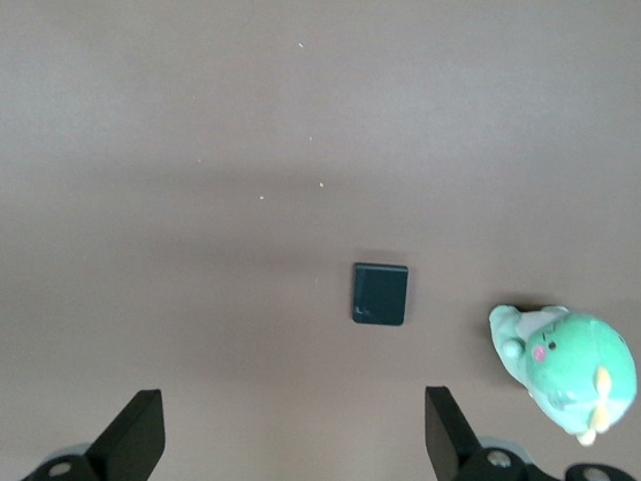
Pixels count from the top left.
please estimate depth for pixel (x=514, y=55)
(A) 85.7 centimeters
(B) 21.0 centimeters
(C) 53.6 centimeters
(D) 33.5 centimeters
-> C
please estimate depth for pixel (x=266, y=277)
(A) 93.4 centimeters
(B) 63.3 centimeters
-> B
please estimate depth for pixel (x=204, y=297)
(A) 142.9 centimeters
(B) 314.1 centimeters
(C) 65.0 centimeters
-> C
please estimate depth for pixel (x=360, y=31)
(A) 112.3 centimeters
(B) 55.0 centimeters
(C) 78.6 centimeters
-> B
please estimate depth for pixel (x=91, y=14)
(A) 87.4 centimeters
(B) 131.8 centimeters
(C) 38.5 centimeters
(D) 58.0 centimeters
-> D
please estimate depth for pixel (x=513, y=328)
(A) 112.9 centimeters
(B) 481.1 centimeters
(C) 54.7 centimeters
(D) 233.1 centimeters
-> C
